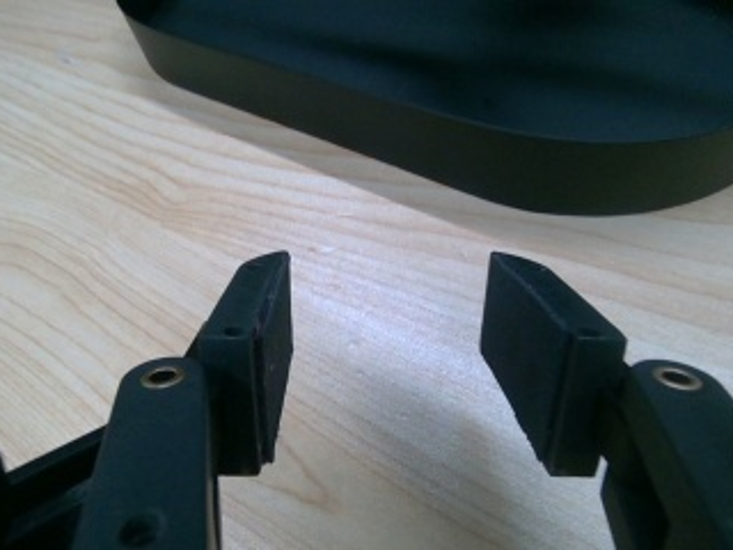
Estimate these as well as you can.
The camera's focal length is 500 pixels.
The surface at 175,76 lies at a distance from the surface at 564,402 of about 0.212 meters.
The distance from the camera to the surface at 569,40 comes out to 0.204 meters.
The surface at 175,76 lies at roughly 0.218 meters from the camera.
In camera coordinates, the surface at 459,95 has a depth of 0.193 meters.
The real-world distance between the surface at 569,40 and the surface at 573,404 is approximately 0.180 meters.
From where the picture was taken, the surface at 498,163 is about 0.149 meters away.
The surface at 573,404 lies at roughly 0.075 meters from the camera.
The z-distance from the camera to the surface at 637,500 is 0.066 meters.
